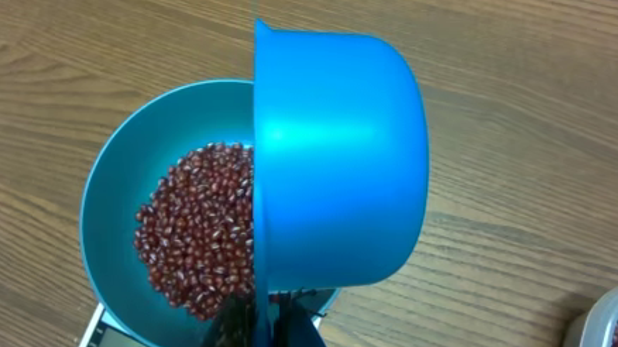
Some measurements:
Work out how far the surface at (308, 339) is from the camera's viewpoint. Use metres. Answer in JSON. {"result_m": 0.073}
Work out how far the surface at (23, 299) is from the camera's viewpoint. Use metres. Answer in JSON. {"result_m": 0.346}
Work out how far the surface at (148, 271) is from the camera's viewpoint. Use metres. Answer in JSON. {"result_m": 0.293}
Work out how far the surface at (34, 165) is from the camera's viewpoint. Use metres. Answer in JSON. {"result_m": 0.376}
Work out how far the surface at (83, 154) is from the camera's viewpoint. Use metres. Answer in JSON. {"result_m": 0.380}
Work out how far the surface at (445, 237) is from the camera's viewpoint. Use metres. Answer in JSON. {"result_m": 0.368}
